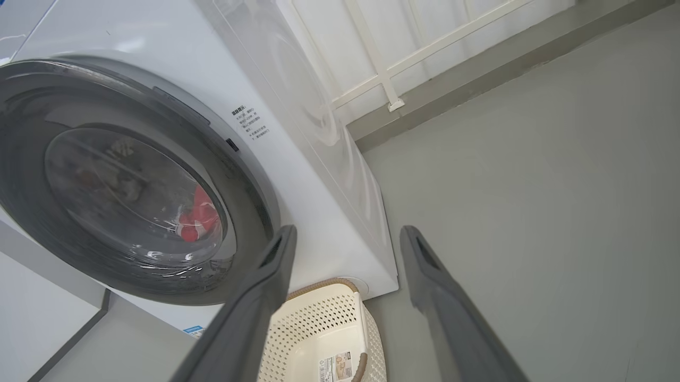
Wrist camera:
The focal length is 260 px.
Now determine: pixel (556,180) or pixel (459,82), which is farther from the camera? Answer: pixel (459,82)
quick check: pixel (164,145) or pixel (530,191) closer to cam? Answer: pixel (164,145)
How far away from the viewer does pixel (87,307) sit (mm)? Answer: 1491
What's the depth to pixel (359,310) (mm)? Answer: 433
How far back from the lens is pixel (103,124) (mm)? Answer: 351
